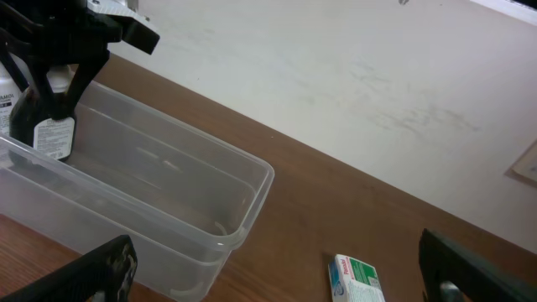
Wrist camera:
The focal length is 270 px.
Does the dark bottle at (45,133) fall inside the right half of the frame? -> no
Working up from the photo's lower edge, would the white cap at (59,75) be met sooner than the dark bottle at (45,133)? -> no
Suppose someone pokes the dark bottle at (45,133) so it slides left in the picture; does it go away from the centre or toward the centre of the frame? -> away from the centre
